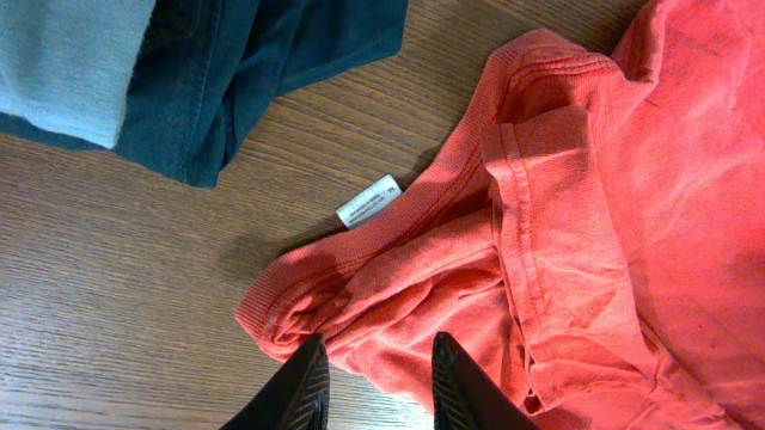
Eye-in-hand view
Operator: Operator question: how far should I jog the arm left/right and up/down to center on the light blue-grey fabric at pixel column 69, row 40? Use cm. Leave out the unit. Positive means right and down.
Robot: -8.0, -6.9
Operator: How far should you strafe to line up with the small white tag? Use cm. Leave out the unit. Count right as positive.
Robot: -0.4
Operator: Relative to where the hand is now, is the dark blue garment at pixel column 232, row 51 left or right?
Robot: left
Operator: For the tool to point directly at the dark blue garment, does it move up or down in the camera picture?
Robot: up
